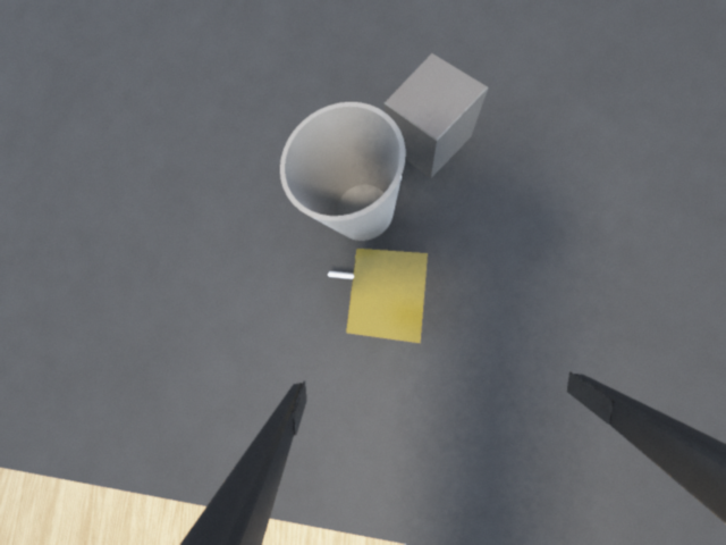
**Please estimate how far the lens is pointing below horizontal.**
76°.

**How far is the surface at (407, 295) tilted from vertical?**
90°.

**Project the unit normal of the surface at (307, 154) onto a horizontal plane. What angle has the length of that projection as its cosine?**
9°.

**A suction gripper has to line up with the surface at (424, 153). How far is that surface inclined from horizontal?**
90°.

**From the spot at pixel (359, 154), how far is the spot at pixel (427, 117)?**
5.3 cm.

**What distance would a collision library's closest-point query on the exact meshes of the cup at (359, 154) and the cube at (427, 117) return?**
2.6 cm.

